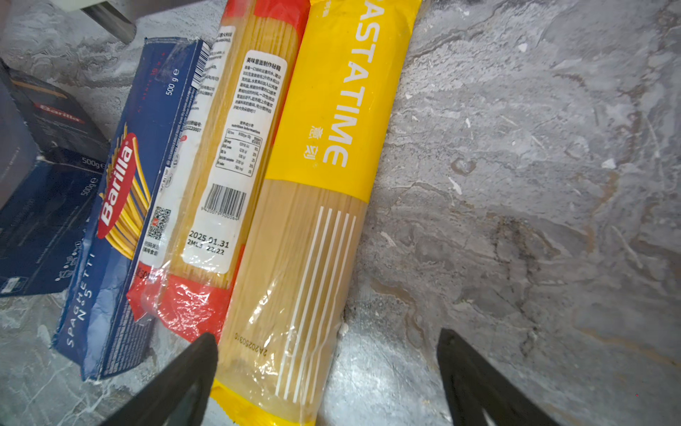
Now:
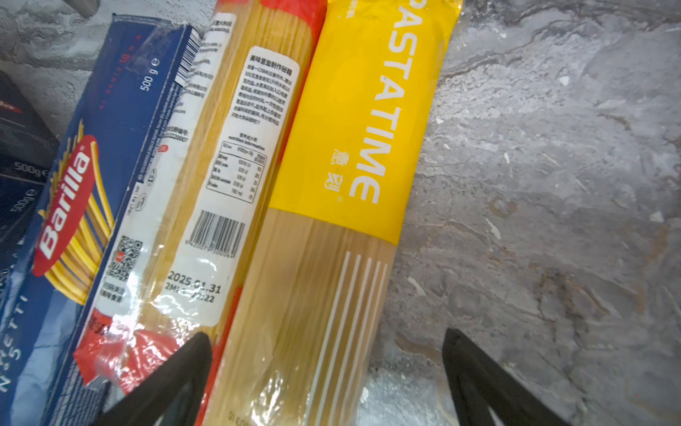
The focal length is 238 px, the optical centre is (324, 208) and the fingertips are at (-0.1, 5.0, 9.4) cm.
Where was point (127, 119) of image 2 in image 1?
[157, 118]
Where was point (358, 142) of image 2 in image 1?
[330, 118]
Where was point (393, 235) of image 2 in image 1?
[361, 192]
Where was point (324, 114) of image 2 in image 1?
[304, 99]
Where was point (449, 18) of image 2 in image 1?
[411, 5]
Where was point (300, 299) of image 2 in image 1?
[286, 248]
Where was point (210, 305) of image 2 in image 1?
[221, 257]
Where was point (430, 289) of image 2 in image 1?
[399, 241]
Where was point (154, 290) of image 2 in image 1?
[179, 245]
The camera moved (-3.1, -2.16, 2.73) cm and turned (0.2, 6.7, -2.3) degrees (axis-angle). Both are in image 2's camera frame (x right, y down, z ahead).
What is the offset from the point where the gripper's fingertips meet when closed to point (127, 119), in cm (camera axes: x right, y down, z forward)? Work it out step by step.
In image 1: (157, 118)
Lens distortion: small
With the camera's turn undone = (157, 118) rotated by (-0.2, -6.7, 2.3) degrees = (116, 103)
Disparity in y = 103 - 119 = -16 px
Pixels from centre = 103 - 208 = -105 px
Depth = (focal length · move down - pixels from centre · move ahead) / disparity = (238 · (-2.16) - (-105) · 2.73) / (-16) = (-514.08 - (-286.65)) / (-16) = -227.43 / (-16) = 14.2 cm
Right of the camera ≈ -11.8 cm
Down from the camera ≈ -5.0 cm
From the fingertips = (right, down, depth) - fingertips = (-11.8, -5.0, 14.2) - (-0.1, 5.0, 9.4) = (-11.7, -10.0, 4.8) cm
If I closed now, would that point be between the fingertips? no
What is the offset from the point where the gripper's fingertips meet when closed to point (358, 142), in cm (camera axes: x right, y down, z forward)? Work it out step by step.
In image 1: (330, 118)
Lens distortion: small
With the camera's turn undone = (330, 118) rotated by (-0.2, -6.7, 2.3) degrees = (306, 118)
Disparity in x = 306 - 358 = -52 px
Pixels from centre = 306 - 324 = -18 px
Depth = (focal length · move right - pixels from centre · move ahead) / disparity = (238 · (-3.1) - (-18) · 2.73) / (-52) = (-737.8 - (-49.14)) / (-52) = -688.66 / (-52) = 13.2 cm
Right of the camera ≈ 1.9 cm
Down from the camera ≈ -3.5 cm
From the fingertips = (right, down, depth) - fingertips = (1.9, -3.5, 13.2) - (-0.1, 5.0, 9.4) = (2.0, -8.5, 3.8) cm
If I closed now, would that point be between the fingertips? no
